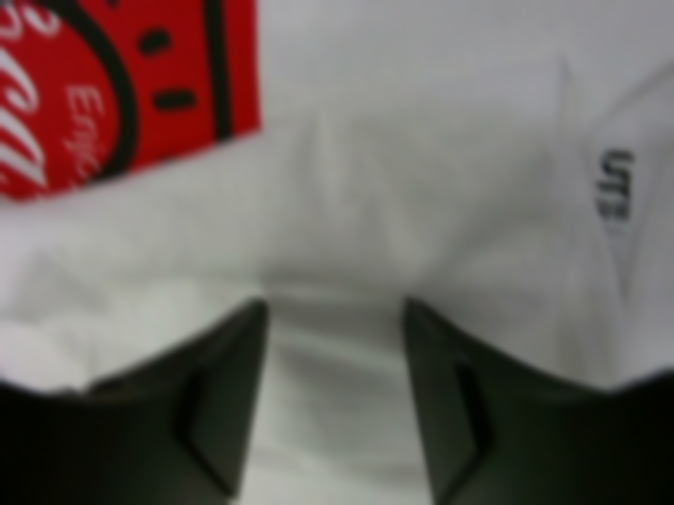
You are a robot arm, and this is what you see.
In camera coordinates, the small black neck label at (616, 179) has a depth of 125 mm.
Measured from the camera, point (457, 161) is 126 mm away.
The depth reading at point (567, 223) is 129 mm.
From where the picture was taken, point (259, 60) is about 130 mm away.
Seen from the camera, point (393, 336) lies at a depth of 153 mm.
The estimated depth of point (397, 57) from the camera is 125 mm.
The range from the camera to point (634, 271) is 132 mm.
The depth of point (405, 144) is 128 mm.
